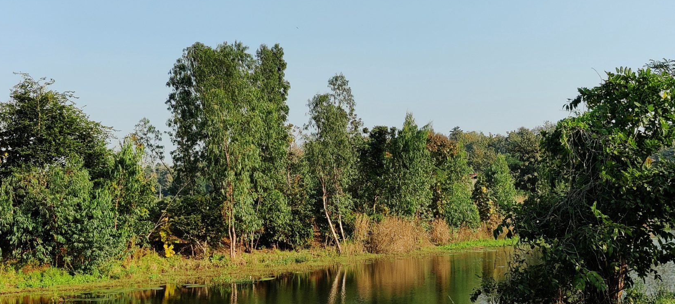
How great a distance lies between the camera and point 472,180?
47.7 meters

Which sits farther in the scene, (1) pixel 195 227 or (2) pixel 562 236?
(1) pixel 195 227

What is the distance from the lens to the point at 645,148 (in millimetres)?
9922

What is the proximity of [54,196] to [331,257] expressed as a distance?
1455 cm

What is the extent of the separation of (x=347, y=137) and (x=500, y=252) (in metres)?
11.8

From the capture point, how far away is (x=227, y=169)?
1091 inches

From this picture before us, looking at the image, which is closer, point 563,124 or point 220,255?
point 563,124

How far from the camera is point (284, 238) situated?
32907 millimetres

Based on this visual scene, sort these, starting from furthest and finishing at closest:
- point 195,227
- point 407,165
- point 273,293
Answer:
point 407,165
point 195,227
point 273,293

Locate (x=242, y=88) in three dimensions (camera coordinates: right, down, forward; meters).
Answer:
(-4.69, -3.15, 28.64)

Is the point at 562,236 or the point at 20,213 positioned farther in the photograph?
the point at 20,213

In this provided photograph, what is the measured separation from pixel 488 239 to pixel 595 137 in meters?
33.0

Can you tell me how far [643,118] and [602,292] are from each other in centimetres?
315

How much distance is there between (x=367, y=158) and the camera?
37.0 metres

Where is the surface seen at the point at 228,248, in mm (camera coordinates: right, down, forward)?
(-5704, 5075, 30277)

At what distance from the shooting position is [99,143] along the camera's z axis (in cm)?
2673

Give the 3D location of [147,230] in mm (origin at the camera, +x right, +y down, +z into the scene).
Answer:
(-8912, 3692, 27087)

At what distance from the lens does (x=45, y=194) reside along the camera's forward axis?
23045mm

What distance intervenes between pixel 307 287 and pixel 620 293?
14.2 meters

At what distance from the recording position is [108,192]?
24.7m

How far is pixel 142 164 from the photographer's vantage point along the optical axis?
89.2 ft

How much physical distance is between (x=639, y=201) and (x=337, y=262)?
22.5 meters

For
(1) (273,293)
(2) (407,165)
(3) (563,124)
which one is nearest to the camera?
(3) (563,124)
